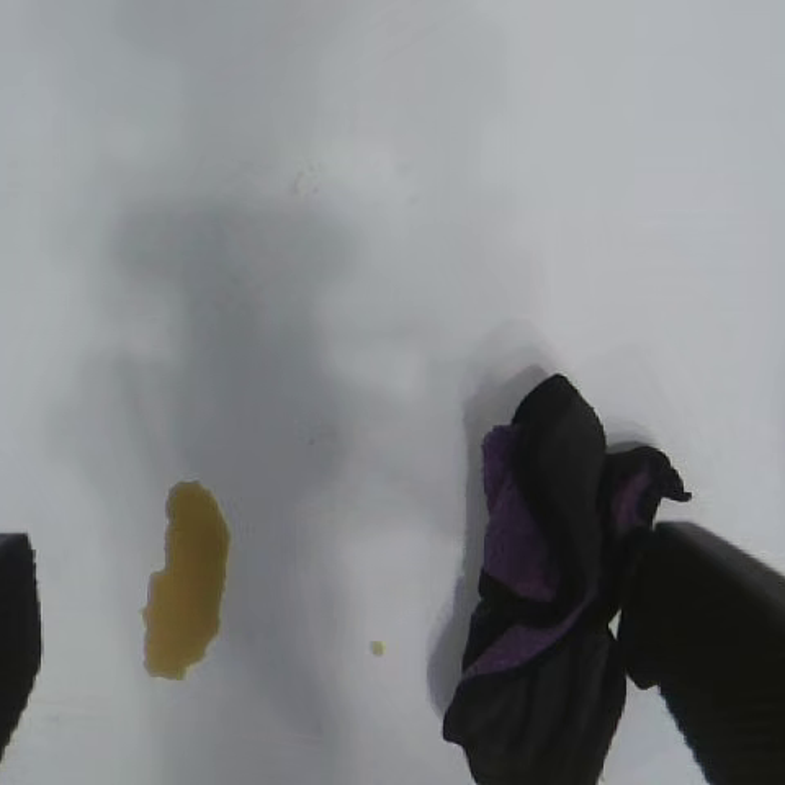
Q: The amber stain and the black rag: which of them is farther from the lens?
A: the amber stain
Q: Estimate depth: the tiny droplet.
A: 29.8 centimetres
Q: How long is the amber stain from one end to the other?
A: 7.7 centimetres
